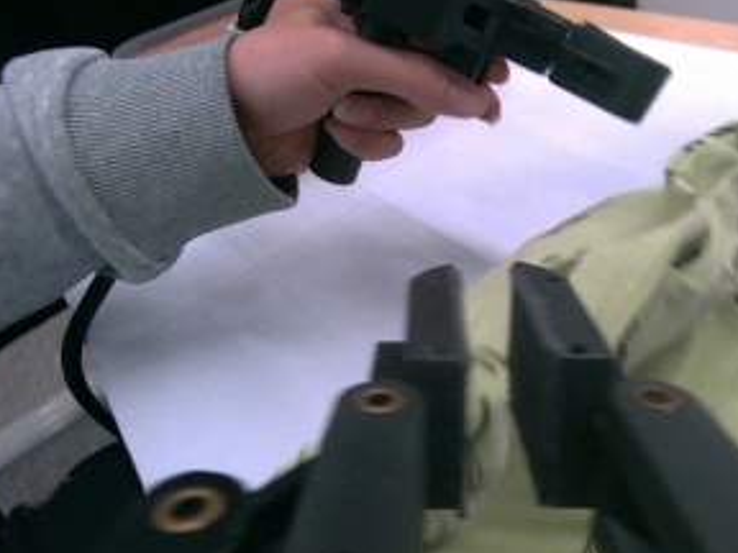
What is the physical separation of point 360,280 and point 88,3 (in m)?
0.780

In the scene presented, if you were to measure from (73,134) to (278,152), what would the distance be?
8.7cm

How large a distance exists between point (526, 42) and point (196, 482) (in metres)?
0.186

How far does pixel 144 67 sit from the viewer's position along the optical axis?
0.258 metres

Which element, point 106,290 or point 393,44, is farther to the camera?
point 106,290

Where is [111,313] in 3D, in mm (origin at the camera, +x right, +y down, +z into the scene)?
(-159, 23, 367)

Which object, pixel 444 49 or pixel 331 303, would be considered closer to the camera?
pixel 444 49

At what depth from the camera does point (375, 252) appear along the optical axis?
0.343 meters

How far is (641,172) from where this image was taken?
332mm

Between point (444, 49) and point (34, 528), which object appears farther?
point (34, 528)

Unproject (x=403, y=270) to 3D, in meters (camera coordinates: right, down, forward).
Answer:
(0.021, -0.004, 0.325)

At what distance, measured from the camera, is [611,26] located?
1.803ft

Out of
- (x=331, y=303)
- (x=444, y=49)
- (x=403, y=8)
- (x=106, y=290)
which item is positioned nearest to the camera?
(x=403, y=8)

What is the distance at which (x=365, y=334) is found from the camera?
295 mm

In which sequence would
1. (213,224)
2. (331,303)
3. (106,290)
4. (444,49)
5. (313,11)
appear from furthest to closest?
(106,290), (331,303), (213,224), (313,11), (444,49)

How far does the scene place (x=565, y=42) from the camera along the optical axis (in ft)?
0.647

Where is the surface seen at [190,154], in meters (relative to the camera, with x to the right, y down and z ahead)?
(-0.078, -0.054, 0.256)

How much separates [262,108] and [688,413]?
0.229m

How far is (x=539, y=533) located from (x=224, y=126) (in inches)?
8.18

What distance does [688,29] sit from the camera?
1.653ft

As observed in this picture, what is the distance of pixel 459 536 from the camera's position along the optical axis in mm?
195

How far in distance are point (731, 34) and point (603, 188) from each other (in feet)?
0.957

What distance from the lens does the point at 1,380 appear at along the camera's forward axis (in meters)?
1.423
